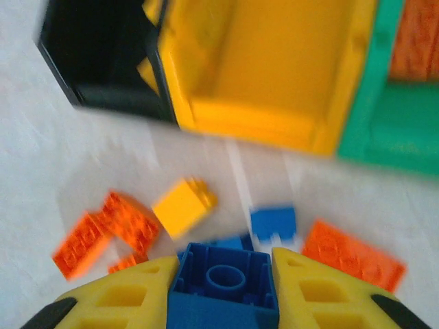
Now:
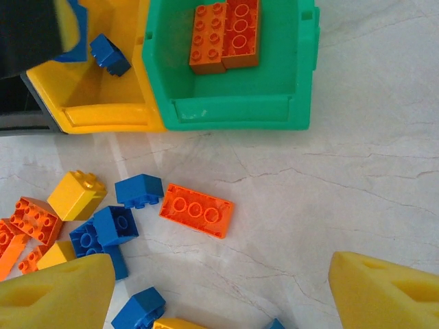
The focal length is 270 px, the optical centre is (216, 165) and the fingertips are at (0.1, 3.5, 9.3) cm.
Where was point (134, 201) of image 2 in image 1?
[271, 234]
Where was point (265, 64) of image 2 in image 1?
out of view
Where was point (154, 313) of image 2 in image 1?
out of view
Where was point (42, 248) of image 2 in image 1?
[136, 257]
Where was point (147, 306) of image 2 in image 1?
out of view
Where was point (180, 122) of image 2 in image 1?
[365, 152]
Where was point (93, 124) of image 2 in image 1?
[226, 125]
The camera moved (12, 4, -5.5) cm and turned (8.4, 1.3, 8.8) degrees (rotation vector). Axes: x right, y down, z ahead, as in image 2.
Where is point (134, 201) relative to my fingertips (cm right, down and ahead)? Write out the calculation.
Same point in image 1: (271, 234)
Lens distortion: small
Without the rotation = (271, 234) rotated by (-8.4, -1.3, -8.8) degrees = (281, 268)
Shift in x = 281 − 134 = 147 px
Pixels from centre = 281 − 216 = 65 px
Depth = (focal length × move right − pixels from centre × move ahead) / shift = (270 × 12 − 65 × (-5.5)) / 147 = (3240 − (-357.5)) / 147 = 3597.5 / 147 = 24.5 cm
Right of the camera = (x − centre x) × depth / focal length = (134 − 216) × 24.5 / 270 = -7.4 cm
Down from the camera = (y − centre y) × depth / focal length = (201 − 165) × 24.5 / 270 = 3.3 cm
From the fingertips = (right, down, depth) − fingertips = (-7.4, 3.3, 24.5) − (0.1, 3.5, 9.3) = (-7.5, -0.2, 15.2) cm
Between the fingers? no
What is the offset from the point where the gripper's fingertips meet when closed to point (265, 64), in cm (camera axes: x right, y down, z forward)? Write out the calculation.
Same point in image 1: out of view, so can't triangulate
Depth ≈ 25.0 cm
Right of the camera = (x − centre x) × depth / focal length = (265 − 216) × 25.0 / 270 = 4.5 cm
Down from the camera = (y − centre y) × depth / focal length = (64 − 165) × 25.0 / 270 = -9.4 cm
From the fingertips = (right, down, depth) − fingertips = (4.5, -9.4, 25.0) − (0.1, 3.5, 9.3) = (4.4, -12.9, 15.7) cm
Between the fingers? no
